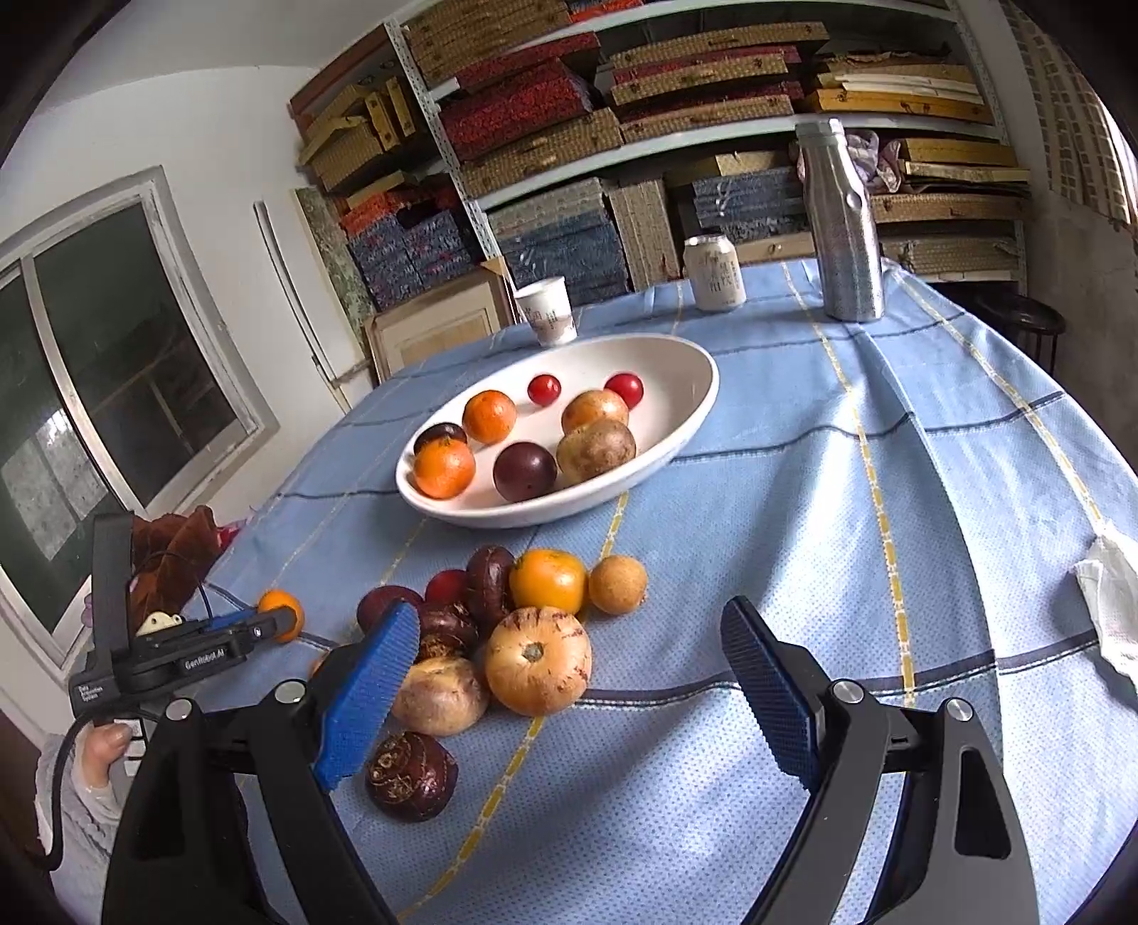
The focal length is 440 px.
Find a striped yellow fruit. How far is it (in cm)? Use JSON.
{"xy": [539, 669], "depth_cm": 15.7}
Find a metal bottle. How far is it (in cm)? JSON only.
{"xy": [843, 221], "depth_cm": 30.0}
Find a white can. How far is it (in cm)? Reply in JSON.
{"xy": [713, 273], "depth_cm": 44.8}
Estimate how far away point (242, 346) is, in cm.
111.6
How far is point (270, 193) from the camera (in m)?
1.098
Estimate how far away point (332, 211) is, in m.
1.357
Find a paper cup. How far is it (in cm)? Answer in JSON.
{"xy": [548, 310], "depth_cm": 54.0}
